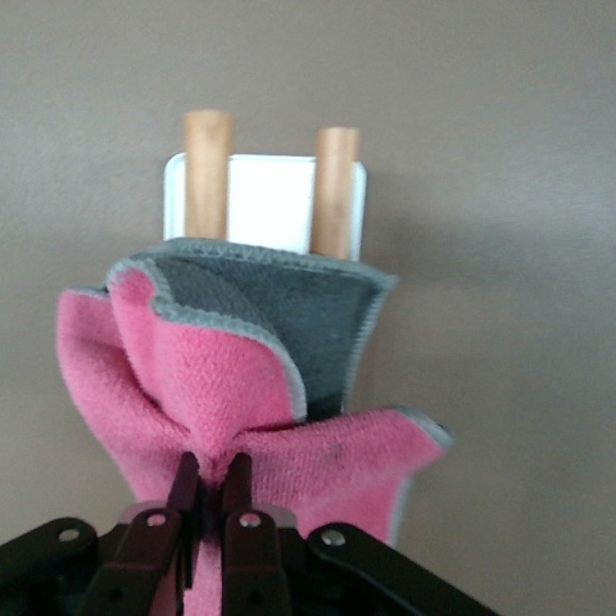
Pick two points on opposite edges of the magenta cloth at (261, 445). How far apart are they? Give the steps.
Physical span: about 14.6 cm
Edge pixels: (58, 330), (397, 523)
Span in the image = sqrt((397 - 58)^2 + (523 - 330)^2) = 390 px
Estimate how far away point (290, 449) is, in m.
0.158
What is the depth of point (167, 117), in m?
0.269
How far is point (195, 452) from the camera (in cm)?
15.8
